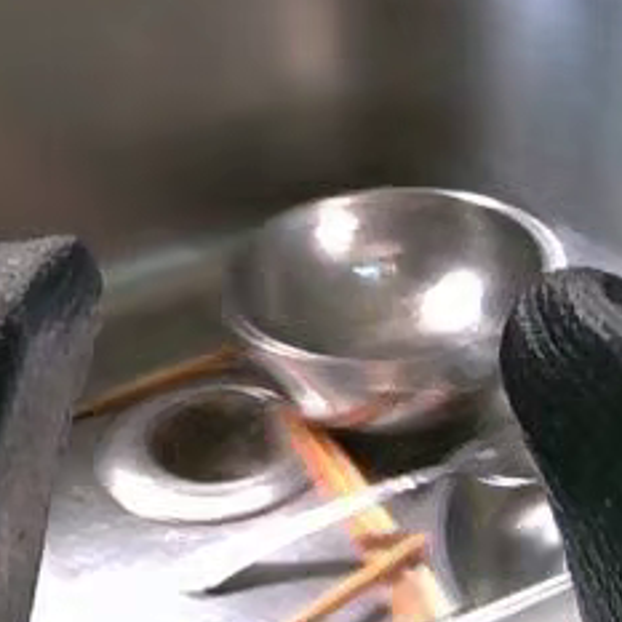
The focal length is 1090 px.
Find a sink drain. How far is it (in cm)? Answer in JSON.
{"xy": [201, 455], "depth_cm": 49.8}
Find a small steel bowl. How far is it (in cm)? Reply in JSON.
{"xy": [367, 294], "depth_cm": 52.4}
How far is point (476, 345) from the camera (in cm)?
45.5
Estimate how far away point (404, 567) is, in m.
0.413
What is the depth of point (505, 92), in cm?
55.6
